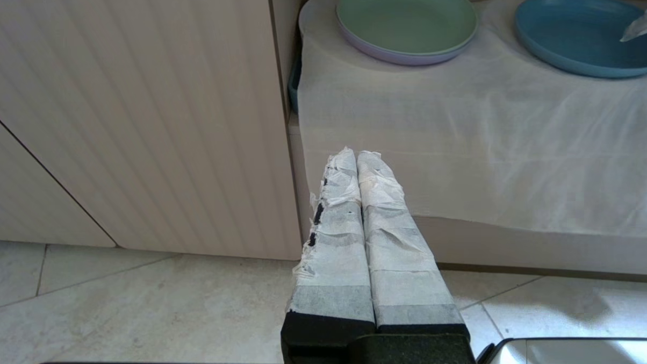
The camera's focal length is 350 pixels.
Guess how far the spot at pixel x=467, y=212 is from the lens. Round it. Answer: 55 centimetres from the camera.
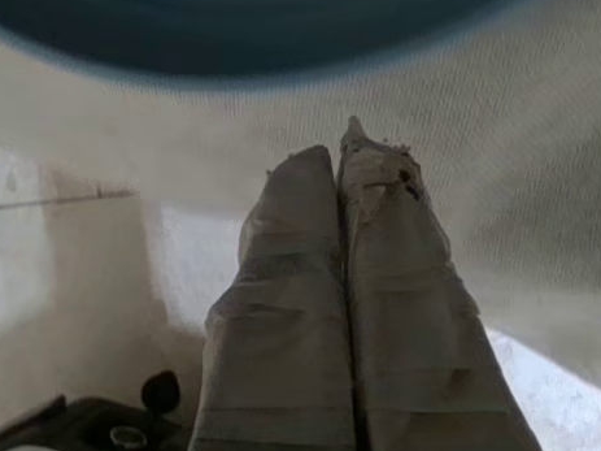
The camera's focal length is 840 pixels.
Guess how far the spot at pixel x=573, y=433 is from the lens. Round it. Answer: 64 centimetres from the camera.
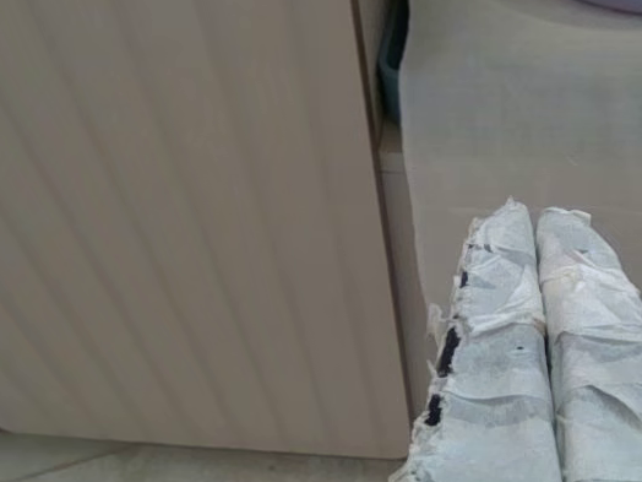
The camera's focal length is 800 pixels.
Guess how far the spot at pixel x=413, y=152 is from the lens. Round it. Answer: 47 centimetres from the camera.
